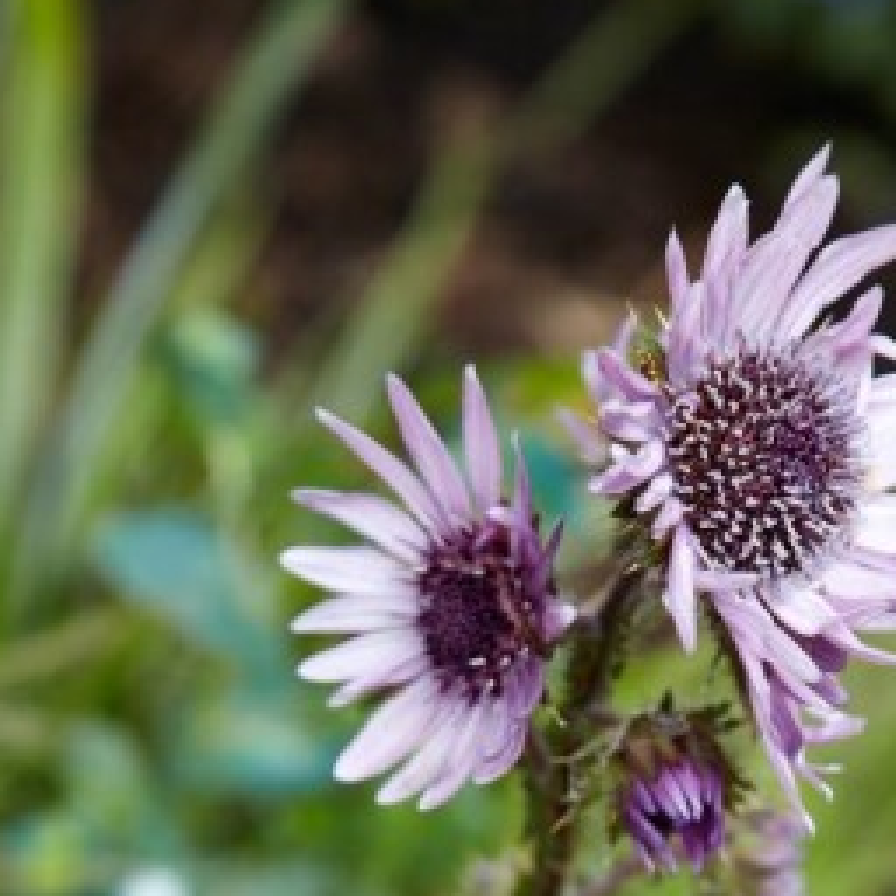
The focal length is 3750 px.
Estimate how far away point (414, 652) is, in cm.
41.4
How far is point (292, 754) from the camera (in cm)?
63.5
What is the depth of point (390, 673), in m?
0.41
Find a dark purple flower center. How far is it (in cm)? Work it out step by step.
Location: (764, 460)
Edges: (754, 351), (775, 575)
Apparent size = √((775 - 754)² + (575 - 351)²) = 225 px
Real size ≈ 2.4 cm
Distance from the camera = focal length × real size / apparent size = 3750 × 2.4 / 225 = 40.0 cm
